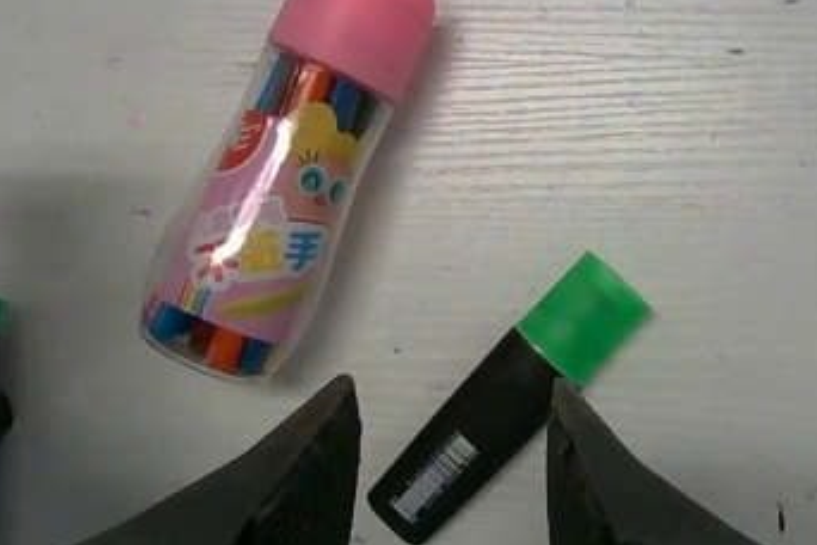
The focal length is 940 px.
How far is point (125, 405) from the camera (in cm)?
31.6
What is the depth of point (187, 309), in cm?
26.3
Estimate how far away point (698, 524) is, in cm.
9.1
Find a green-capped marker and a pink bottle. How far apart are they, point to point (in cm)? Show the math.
Green-capped marker: pixel (593, 311), depth ≈ 27.8 cm
Pink bottle: pixel (242, 259), depth ≈ 26.3 cm
Offset in the image plane ≈ 10.1 cm
Depth offset = 27.8 − 26.3 = 1.5 cm
Distance = √(offset in the image plane² + depth offset²) = √(10.1² + 1.5²) = 10.2 cm
